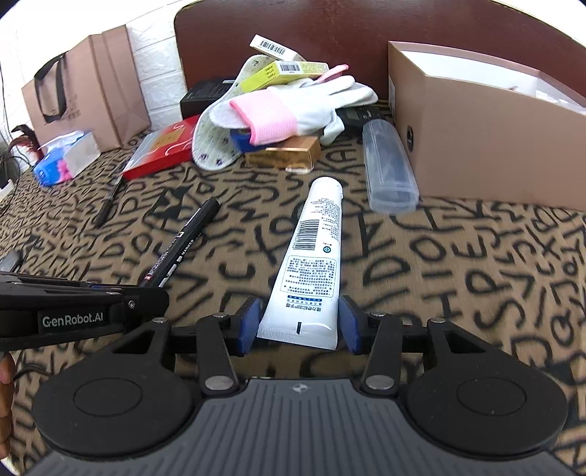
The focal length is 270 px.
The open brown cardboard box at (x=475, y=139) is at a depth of 0.186 m.
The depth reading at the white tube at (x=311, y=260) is 0.148 m.
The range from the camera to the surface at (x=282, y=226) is 0.223 m.
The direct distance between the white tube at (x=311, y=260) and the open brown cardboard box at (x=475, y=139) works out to 0.175 m.
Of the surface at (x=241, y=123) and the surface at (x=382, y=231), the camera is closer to the surface at (x=382, y=231).
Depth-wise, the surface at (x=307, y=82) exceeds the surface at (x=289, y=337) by 0.195 m.
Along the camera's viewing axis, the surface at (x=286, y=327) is 0.122 m out.
